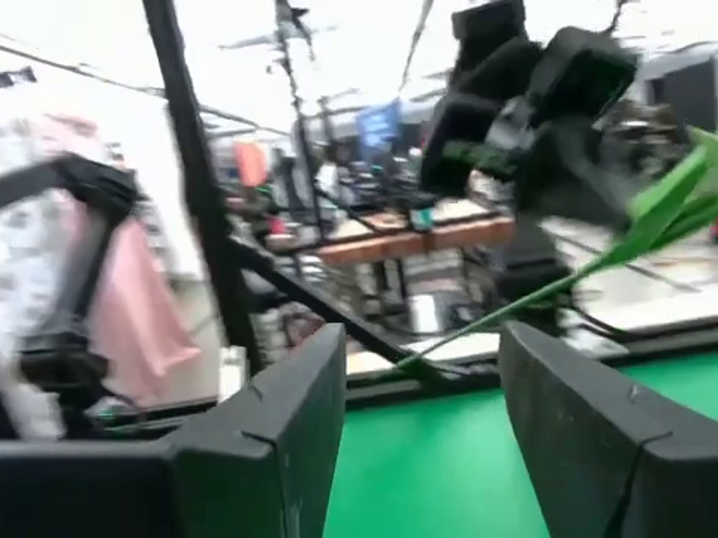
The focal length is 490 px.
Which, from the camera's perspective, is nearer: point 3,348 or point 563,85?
point 563,85

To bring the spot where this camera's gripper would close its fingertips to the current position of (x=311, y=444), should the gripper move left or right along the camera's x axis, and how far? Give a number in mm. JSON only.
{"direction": "left", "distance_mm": 21}

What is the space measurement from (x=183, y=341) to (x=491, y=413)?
3.508 m

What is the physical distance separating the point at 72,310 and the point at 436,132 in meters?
0.535

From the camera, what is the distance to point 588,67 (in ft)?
0.970

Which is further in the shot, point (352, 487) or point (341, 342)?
point (352, 487)

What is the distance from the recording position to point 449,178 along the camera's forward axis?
0.314 metres

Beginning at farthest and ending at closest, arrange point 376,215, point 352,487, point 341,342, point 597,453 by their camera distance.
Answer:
1. point 376,215
2. point 352,487
3. point 341,342
4. point 597,453

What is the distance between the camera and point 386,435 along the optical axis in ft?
1.720

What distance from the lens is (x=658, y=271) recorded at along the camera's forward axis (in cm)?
329.6

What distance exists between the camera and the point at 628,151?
0.306 meters

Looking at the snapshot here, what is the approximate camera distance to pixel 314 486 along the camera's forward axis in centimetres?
7.6

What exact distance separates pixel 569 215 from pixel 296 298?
14.26 inches

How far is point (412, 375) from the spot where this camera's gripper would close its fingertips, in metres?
0.490

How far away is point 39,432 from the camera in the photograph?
2463mm

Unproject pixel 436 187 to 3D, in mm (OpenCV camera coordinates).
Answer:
(51, -54, 319)

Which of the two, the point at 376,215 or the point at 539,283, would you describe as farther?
the point at 376,215

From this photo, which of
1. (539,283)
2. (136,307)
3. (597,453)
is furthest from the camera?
(136,307)

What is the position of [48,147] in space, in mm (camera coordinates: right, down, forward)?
(-1774, -699, 2787)

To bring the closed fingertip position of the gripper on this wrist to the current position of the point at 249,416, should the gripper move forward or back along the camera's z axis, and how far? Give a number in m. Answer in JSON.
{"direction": "back", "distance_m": 0.045}

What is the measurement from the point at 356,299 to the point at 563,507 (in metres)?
1.911

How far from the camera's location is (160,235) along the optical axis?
13.022ft

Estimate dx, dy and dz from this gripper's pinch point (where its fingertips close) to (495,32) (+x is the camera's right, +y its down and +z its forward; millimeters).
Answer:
(83, -184, 224)

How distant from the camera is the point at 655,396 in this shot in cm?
6.8

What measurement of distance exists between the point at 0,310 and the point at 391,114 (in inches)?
94.31

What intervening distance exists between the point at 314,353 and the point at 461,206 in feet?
6.826

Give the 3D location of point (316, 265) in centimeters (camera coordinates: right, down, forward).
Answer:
(-17.8, -1.7, 205.1)
